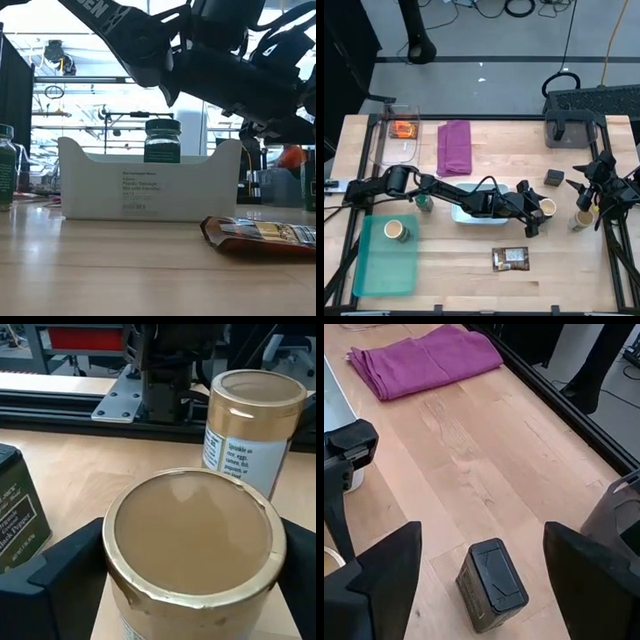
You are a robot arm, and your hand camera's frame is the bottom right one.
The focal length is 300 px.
jaw tips to the dark tin located at (493, 585) forward along the gripper's pointing direction (cm) = 9.3
sideways and up-down end effector shift to the dark tin located at (493, 585) (cm; positive means right and up) = [+2.0, -10.1]
